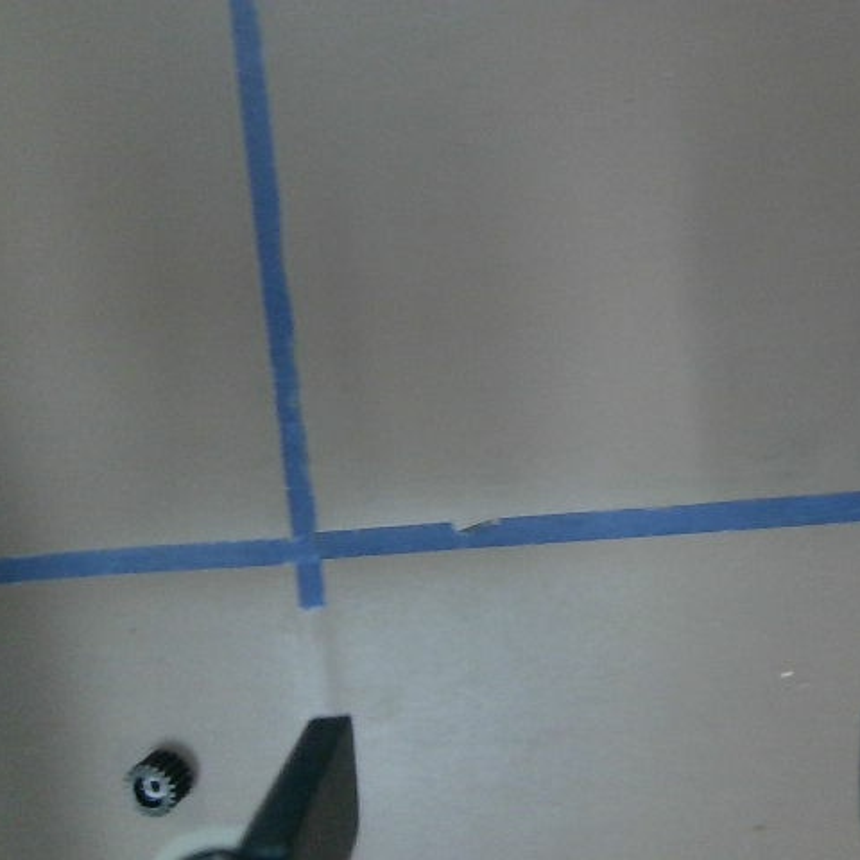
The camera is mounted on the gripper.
Input: Relative to where the hand is now, is the small black toothed bearing gear left or right?
A. left
B. right
Output: A. left
Input: Per the end effector's camera, does it need to go up or down to point at the small black toothed bearing gear?
A. up
B. down
Output: B. down
Input: how far forward along the tool axis is the small black toothed bearing gear relative to the finger tips
A. 0.10 m
B. 0.16 m
Output: B. 0.16 m
